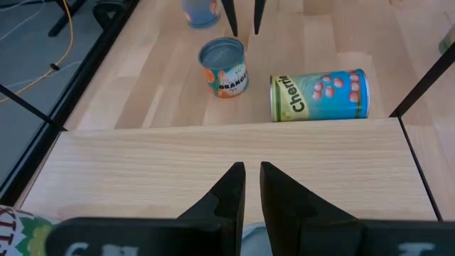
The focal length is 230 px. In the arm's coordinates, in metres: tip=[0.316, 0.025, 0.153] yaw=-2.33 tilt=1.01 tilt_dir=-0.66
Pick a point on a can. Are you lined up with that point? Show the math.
Can: pixel (323, 96)
Where the gripper would land if lowered vertically: (264, 242)
Error right in the picture ≈ 0.075 m
Error up in the picture ≈ 0.122 m
Picture right, in the arm's axes = (cos(yaw), sin(yaw)) = (cos(-2.33), sin(-2.33)) = (-0.688, -0.725)
Picture up, in the arm's axes = (-sin(yaw), cos(yaw)) = (0.725, -0.688)
Move = error right × picture right + error up × picture up = 0.075 × (-0.688, -0.725) + 0.122 × (0.725, -0.688) = (0.037, -0.138) m
Goal = tip + move = (0.316, 0.025) + (0.037, -0.138) = (0.353, -0.113) m
Distance to move = √(0.037² + (-0.138)²) = 0.143 m
Lined up (within 0.02 m)? 0.143 ≥ 0.02, so no
